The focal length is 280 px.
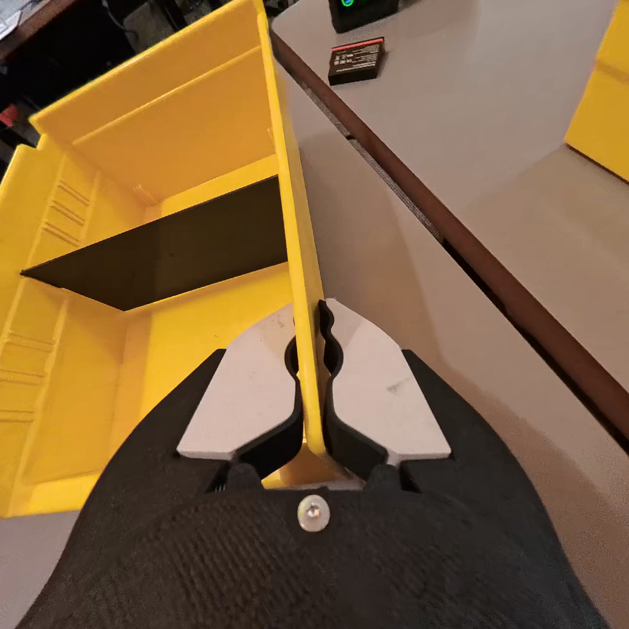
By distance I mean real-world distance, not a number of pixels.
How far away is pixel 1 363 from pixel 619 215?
1.266ft

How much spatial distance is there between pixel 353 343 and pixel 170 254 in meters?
0.16

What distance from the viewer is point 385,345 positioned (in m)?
0.10

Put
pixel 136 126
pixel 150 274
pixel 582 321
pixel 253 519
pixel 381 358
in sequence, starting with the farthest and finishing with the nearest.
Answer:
pixel 136 126, pixel 150 274, pixel 582 321, pixel 381 358, pixel 253 519

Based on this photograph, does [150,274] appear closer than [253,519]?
No

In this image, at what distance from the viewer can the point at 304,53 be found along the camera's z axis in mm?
341

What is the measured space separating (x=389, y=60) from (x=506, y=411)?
34.4 centimetres

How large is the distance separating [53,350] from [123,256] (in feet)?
0.27

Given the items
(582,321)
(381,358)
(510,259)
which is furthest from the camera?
(510,259)

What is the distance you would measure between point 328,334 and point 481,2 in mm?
393

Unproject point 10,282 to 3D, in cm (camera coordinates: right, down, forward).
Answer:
(-20.0, -2.1, 18.3)

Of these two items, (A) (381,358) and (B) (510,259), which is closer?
(A) (381,358)

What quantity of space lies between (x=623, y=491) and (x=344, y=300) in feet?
0.55

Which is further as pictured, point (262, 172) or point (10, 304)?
point (262, 172)

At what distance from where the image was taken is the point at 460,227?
0.20 meters

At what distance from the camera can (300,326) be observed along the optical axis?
99 millimetres

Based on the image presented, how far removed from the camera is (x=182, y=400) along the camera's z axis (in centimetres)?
7.5

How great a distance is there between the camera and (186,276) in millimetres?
222

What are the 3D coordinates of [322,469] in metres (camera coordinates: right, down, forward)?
(0.003, 0.065, 0.115)

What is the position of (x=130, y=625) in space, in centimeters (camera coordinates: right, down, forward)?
(-2.5, 4.3, 3.7)

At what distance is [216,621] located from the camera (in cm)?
3.8

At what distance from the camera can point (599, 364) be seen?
0.477 ft

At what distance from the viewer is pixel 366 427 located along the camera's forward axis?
6.9 centimetres
